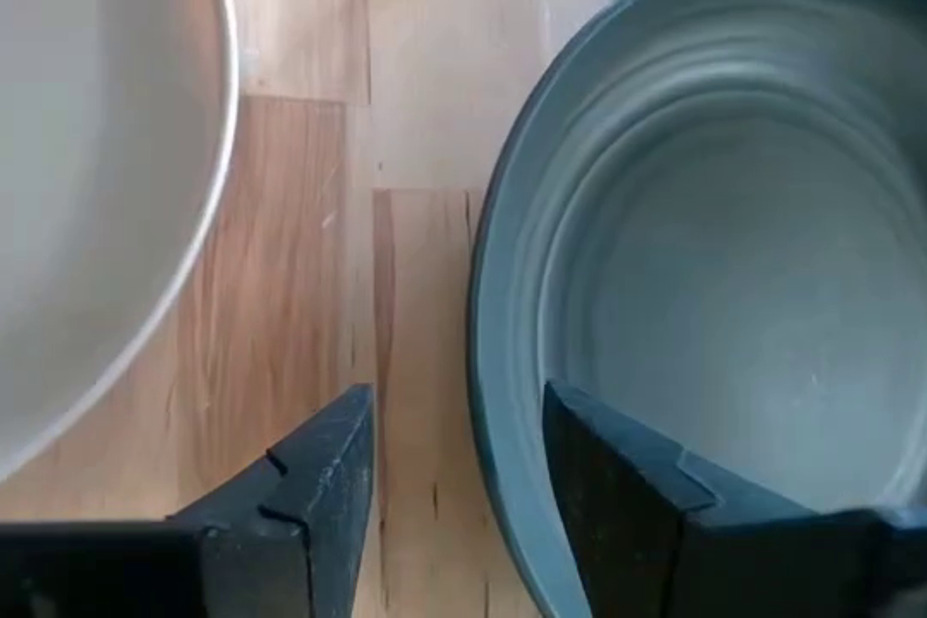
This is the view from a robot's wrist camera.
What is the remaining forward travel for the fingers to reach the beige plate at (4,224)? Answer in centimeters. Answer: About 1.9 centimeters
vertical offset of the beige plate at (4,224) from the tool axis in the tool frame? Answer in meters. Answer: 0.032 meters up
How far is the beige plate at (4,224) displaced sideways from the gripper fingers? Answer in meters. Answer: 0.096 meters to the left
